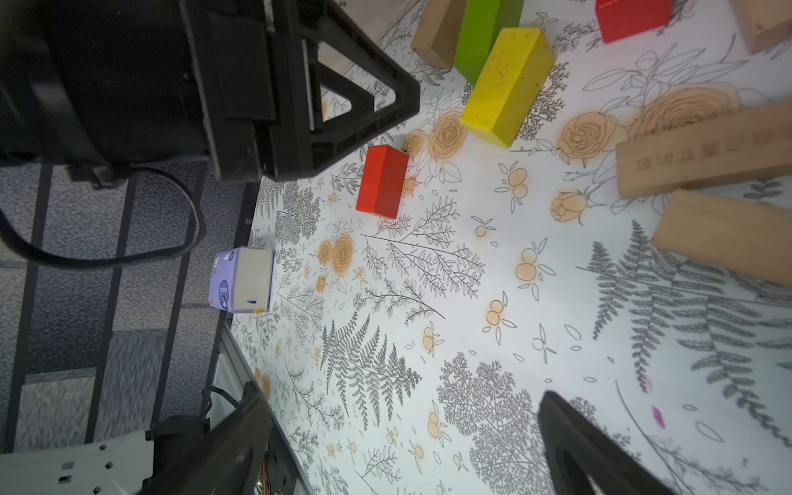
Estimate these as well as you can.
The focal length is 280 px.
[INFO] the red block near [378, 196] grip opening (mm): 39
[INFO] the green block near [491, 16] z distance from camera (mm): 189
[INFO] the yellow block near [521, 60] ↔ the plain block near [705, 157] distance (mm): 104
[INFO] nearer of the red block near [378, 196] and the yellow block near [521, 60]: yellow block
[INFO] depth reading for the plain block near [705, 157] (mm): 119
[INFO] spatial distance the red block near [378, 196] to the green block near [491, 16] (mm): 147
